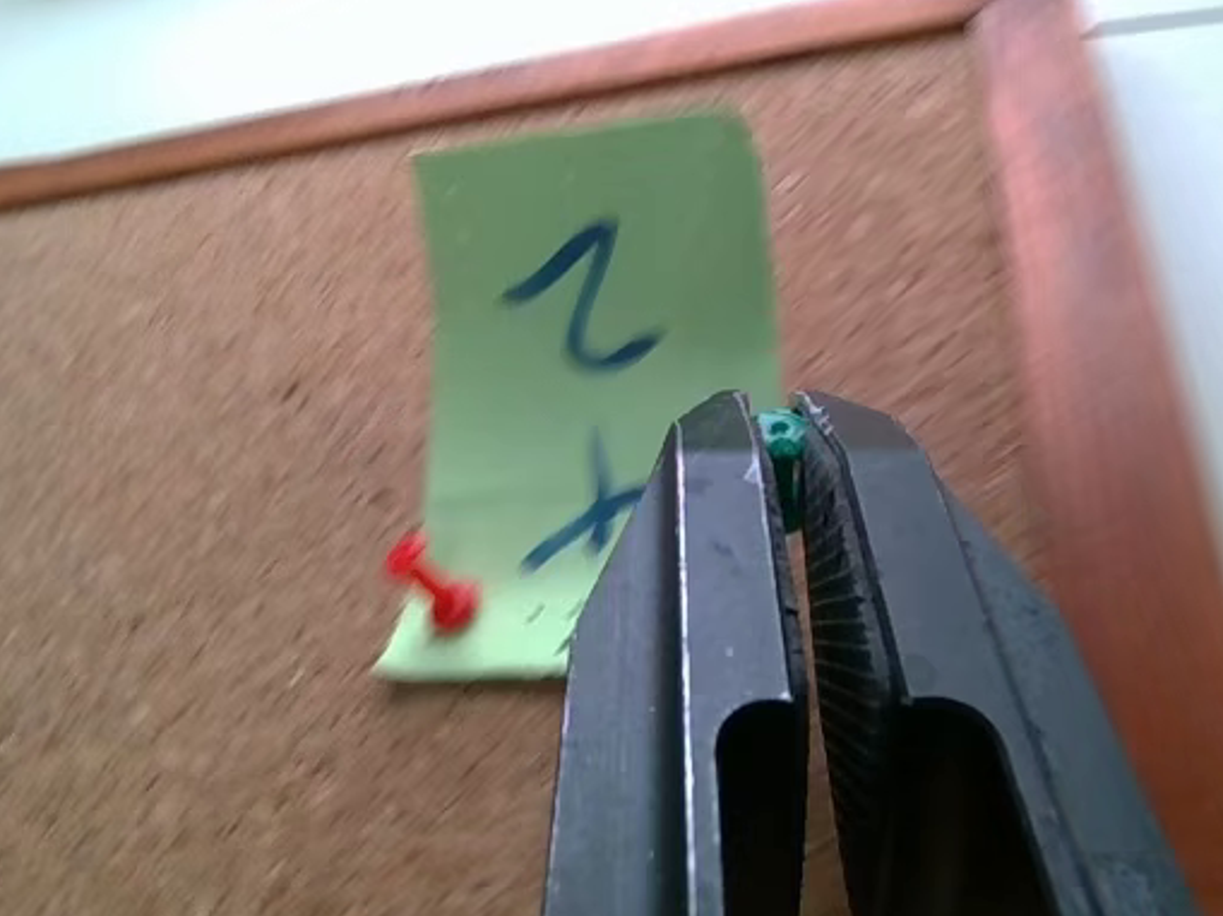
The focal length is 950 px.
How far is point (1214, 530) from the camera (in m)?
0.099
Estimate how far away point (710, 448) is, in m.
0.082
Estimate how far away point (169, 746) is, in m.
0.121
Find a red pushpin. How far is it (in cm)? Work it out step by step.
Position in the image: (436, 587)
Edge pixels: (395, 548), (469, 622)
Size in the image = sqrt((469 - 395)^2 + (622 - 548)^2) = 105 px
Real size: about 1.3 cm
Distance = focal length * real size / size in the image = 950 * 1.3 / 105 = 11.8 cm
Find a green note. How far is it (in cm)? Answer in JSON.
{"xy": [589, 390], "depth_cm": 13.1}
